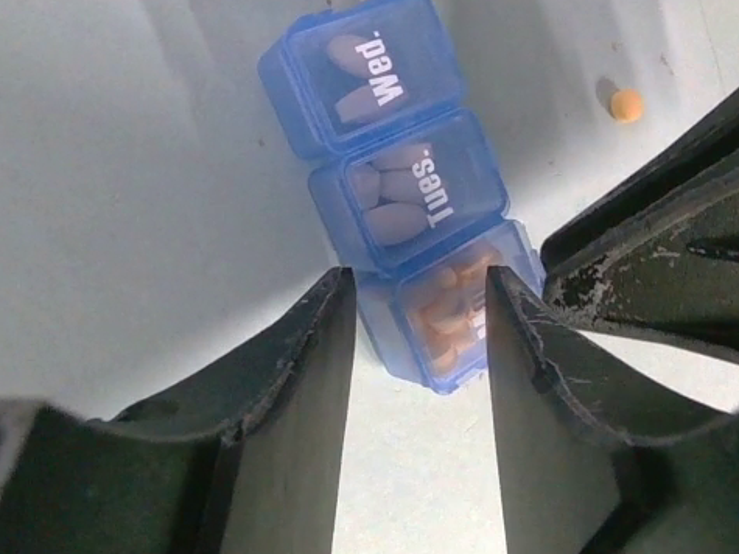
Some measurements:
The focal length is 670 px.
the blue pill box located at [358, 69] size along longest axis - 4.2cm.
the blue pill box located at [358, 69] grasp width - 2.7cm.
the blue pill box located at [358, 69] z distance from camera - 14.0cm.
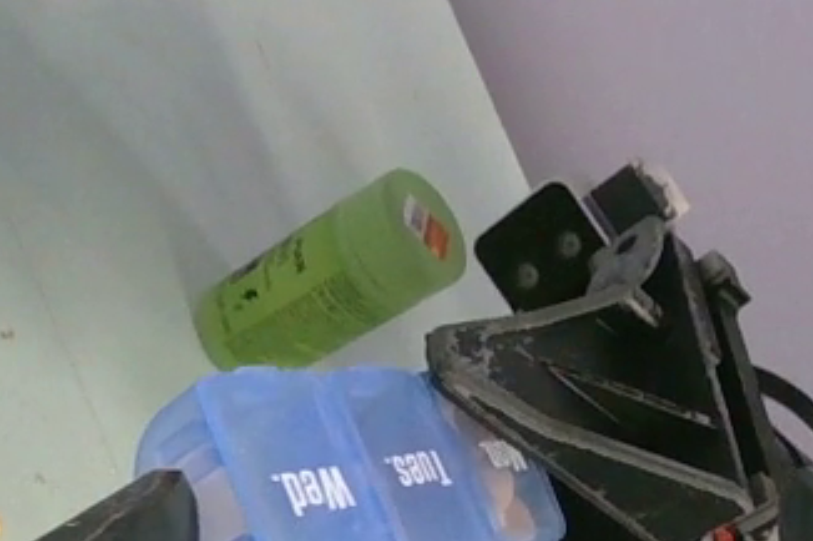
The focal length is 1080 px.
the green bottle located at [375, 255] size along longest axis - 11.4cm.
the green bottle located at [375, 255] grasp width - 4.7cm.
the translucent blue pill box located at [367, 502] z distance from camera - 16.5cm.
